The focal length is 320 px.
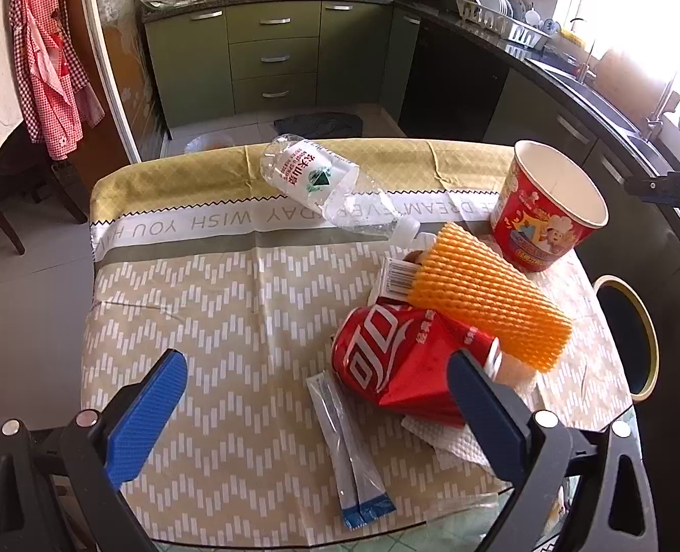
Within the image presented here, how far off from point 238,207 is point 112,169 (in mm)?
1066

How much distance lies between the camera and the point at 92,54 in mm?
562

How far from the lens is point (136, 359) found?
0.743 feet

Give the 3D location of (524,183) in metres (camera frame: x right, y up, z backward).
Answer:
(0.186, 0.090, -0.266)

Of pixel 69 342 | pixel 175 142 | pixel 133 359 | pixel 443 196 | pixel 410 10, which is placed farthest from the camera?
pixel 175 142

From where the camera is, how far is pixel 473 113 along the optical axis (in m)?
1.018

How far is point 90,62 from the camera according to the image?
1.908ft

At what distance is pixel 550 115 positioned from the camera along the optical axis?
2.260ft

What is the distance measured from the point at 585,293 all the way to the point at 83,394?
57.2 centimetres

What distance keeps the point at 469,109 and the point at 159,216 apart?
117.2 cm

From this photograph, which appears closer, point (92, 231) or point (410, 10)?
point (92, 231)

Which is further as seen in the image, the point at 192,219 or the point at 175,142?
the point at 175,142

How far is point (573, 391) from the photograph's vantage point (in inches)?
9.87

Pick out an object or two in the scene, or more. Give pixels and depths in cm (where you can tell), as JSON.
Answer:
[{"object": "flat white sachet", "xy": [350, 447], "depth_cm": 19.2}, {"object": "small white carton", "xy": [396, 279], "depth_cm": 23.8}, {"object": "red paper bucket", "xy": [544, 207], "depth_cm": 25.5}, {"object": "orange foam net sleeve", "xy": [483, 299]}, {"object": "crushed red cola can", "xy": [401, 360], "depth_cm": 20.0}, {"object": "clear plastic bottle", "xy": [329, 187]}]

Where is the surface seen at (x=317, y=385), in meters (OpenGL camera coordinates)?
(-0.016, -0.080, -0.220)

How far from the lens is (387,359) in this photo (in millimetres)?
201

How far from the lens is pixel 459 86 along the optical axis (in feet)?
3.379

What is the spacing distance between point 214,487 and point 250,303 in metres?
0.162
